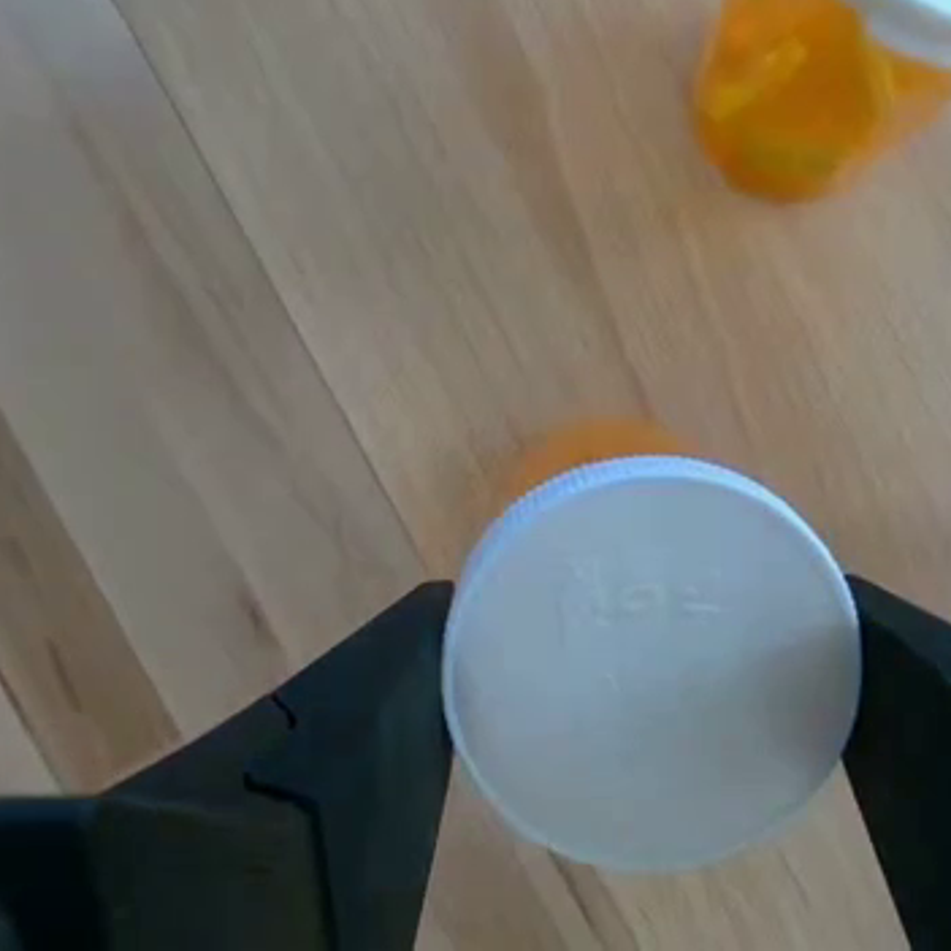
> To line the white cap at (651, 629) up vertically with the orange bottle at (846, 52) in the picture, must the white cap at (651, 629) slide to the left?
no
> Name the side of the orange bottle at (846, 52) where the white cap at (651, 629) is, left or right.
left
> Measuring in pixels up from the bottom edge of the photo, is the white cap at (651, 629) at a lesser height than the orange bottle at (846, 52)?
yes
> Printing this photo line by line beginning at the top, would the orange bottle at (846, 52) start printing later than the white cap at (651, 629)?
no
